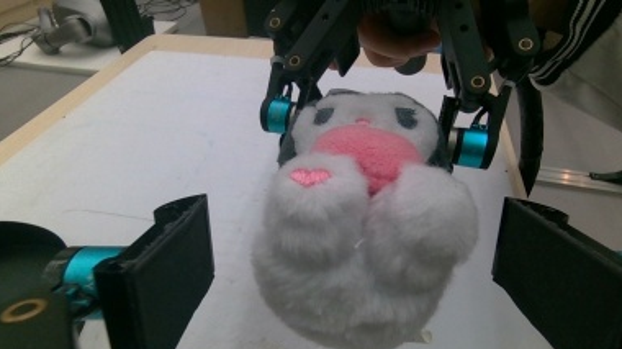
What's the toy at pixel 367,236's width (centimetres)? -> 4.3 cm.
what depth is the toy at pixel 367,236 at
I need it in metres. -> 0.075 m.
